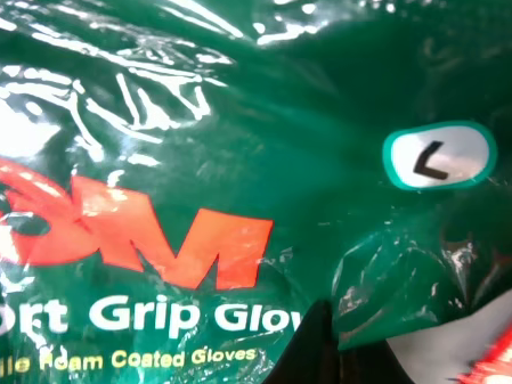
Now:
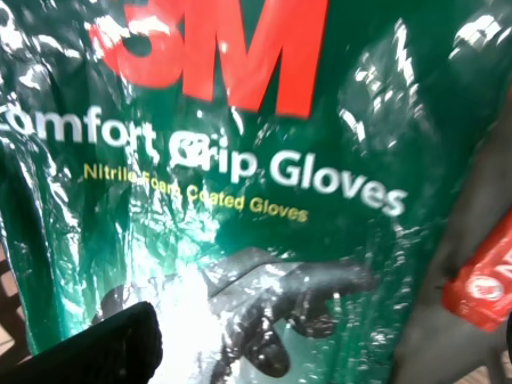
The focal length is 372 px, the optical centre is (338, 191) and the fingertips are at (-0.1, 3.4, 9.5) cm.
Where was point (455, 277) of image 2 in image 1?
[472, 371]
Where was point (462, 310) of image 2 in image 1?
out of view
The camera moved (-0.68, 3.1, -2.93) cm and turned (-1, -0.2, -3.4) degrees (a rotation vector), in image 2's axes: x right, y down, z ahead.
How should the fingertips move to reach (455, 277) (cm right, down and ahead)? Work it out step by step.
Match in image 1: (472, 371)
Lens distortion: small
Without the rotation = (472, 371) rotated by (1, 0.2, 3.4) degrees = (462, 371)
Disparity in y = 371 − 277 = 94 px
Pixels from centre = 371 − 191 = 180 px
Depth = (focal length × move down − pixels from centre × move ahead) ÷ disparity = (372 × 3.1 − 180 × (-2.93)) ÷ 94 = (1153.2 − (-527.4)) ÷ 94 = 1680.6 ÷ 94 = 17.9 cm
Right of the camera = (x − centre x) × depth ÷ focal length = (455 − 338) × 17.9 ÷ 372 = 5.6 cm
Down from the camera = (y − centre y) × depth ÷ focal length = (277 − 191) × 17.9 ÷ 372 = 4.1 cm
Offset = (right, down, depth) − fingertips = (5.6, 4.1, 17.9) − (-0.1, 3.4, 9.5) = (5.7, 0.7, 8.4) cm
Between the fingers? no
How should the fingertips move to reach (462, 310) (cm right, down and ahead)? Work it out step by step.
Match in image 1: out of view, so can't triangulate
Depth by eye ≈ 17.3 cm
Right of the camera = (x − centre x) × depth ÷ focal length = (462 − 338) × 17.3 ÷ 372 = 5.8 cm
Down from the camera = (y − centre y) × depth ÷ focal length = (310 − 191) × 17.3 ÷ 372 = 5.5 cm
Offset = (right, down, depth) − fingertips = (5.8, 5.5, 17.3) − (-0.1, 3.4, 9.5) = (5.9, 2.1, 7.8) cm
Between the fingers? no
